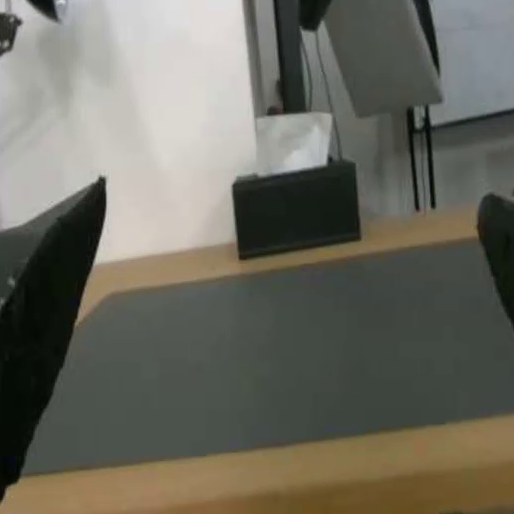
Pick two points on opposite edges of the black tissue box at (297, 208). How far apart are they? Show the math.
True span ≈ 19.3 cm
Edges: (235, 219), (356, 199)
Apparent span = √((356 − 235)² + (219 − 199)²) = 123 px
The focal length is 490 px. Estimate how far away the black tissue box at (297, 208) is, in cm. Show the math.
Distance from the camera = focal length × true span ÷ apparent span = 490 × 19.3 ÷ 123 = 76.9 cm
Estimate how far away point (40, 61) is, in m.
0.95
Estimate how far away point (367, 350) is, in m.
0.41
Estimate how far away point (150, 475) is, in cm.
31.5
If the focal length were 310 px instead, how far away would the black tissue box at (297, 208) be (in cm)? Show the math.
Distance from the camera = focal length × true span ÷ apparent span = 310 × 19.3 ÷ 123 = 48.6 cm
